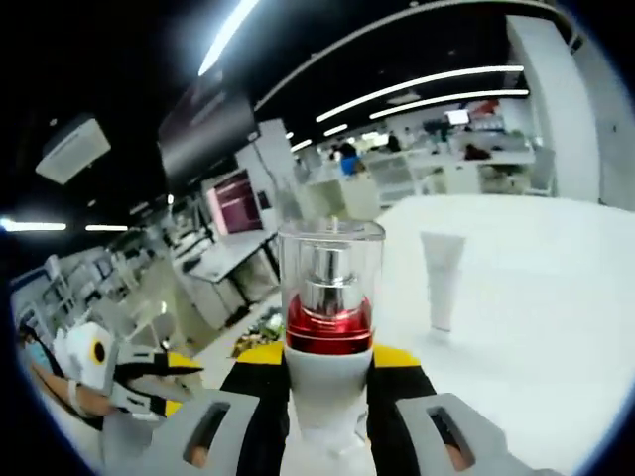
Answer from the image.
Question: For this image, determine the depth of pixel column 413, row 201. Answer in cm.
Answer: 97.3 cm

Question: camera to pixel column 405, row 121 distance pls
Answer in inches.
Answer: 158.9 in

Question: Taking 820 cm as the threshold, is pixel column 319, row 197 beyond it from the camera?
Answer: No

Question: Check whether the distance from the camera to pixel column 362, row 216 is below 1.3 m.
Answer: No

